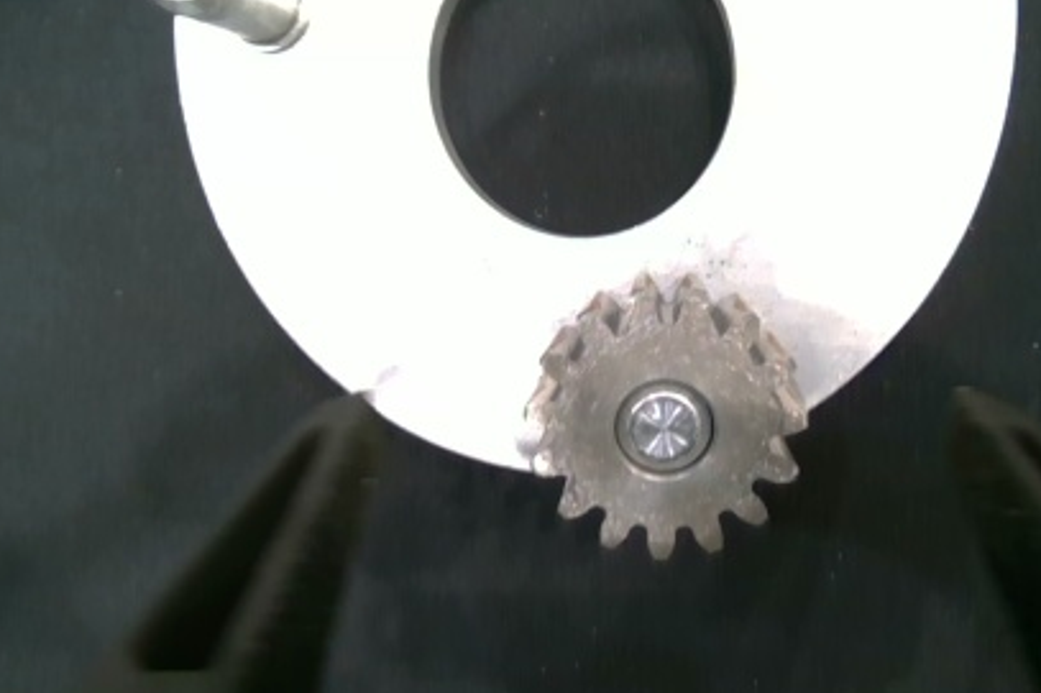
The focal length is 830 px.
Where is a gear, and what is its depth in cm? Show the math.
Position in the image: (666, 405)
Opposite edges: (573, 322), (760, 523)
Span in pixels = sqrt((760 - 573)^2 + (523 - 322)^2) = 275 px
Physical span: about 4.1 cm
Depth = focal length * physical span / span in pixels = 830 * 4.1 / 275 = 12.4 cm
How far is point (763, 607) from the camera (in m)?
0.170
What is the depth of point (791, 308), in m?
0.143
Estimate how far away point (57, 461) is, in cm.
17.4
